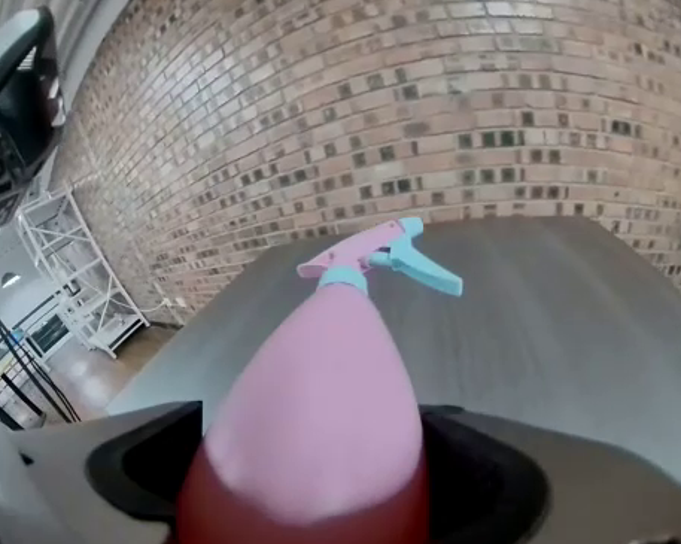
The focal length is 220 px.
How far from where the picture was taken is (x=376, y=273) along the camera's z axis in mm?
553

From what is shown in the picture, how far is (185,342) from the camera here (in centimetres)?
45.5

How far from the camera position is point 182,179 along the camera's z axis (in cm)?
99.6

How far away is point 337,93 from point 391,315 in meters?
0.742

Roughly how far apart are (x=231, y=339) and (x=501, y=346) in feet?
1.655

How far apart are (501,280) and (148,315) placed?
319.8 centimetres

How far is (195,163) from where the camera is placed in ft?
3.045

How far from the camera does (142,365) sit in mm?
1560

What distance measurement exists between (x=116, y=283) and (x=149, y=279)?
857 millimetres

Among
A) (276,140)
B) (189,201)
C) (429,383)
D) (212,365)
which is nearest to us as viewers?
(429,383)

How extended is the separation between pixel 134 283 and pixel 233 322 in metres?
2.347

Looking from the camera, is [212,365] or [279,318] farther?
[279,318]

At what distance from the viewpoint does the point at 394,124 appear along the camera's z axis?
0.689 meters

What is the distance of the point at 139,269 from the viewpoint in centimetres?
161.6

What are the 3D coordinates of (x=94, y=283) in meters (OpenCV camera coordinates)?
(-3.059, 0.070, 1.824)

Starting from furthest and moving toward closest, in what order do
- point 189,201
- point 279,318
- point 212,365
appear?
point 189,201 > point 279,318 > point 212,365

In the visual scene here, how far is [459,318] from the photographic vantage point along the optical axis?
1.216ft

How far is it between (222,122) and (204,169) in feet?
0.830

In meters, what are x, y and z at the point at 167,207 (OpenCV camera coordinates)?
(-1.047, -0.426, 1.125)

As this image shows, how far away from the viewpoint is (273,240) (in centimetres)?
106.1

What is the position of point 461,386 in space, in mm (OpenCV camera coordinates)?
(164, 146, 263)

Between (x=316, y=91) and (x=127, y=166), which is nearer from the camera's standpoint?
(x=316, y=91)

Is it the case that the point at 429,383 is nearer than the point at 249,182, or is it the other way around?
the point at 429,383
